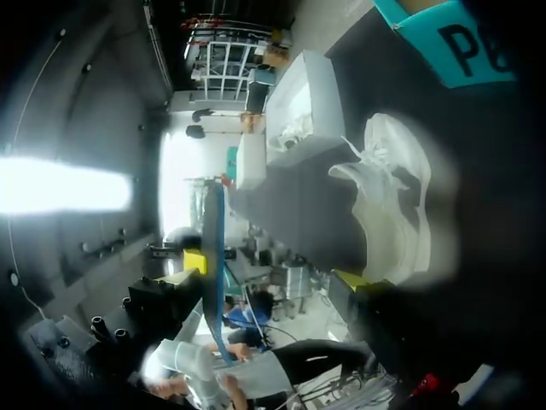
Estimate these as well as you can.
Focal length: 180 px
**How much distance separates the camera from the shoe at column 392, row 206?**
191 mm

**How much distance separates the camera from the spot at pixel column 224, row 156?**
4271 mm

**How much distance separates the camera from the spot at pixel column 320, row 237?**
538 mm

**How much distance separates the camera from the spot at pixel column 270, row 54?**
2200 mm

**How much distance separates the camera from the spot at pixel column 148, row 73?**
2512 mm

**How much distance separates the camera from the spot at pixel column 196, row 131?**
4026 mm

